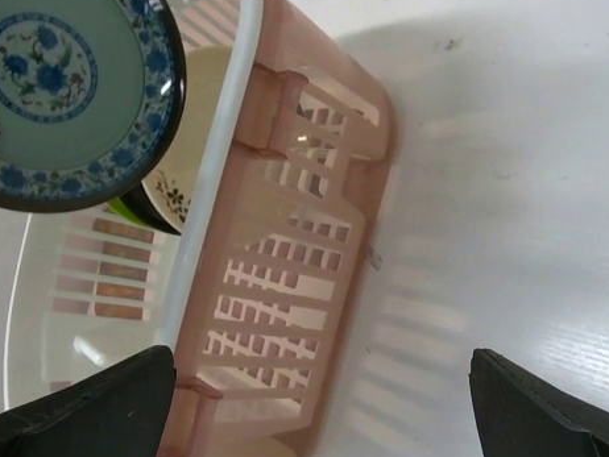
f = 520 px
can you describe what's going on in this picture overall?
a basket with slotted sides sits on a pale surface, with some dishes inside it, including one with a blue floral pattern. two dark gripper fingers reach in from the bottom corners. nothing is being held between them.
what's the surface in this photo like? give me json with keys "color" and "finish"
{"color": "white", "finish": "slightly shiny, with some scuffs"}
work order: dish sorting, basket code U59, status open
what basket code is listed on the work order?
the basket code listed is U59.
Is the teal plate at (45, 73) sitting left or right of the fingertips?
left
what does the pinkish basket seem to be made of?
molded plastic
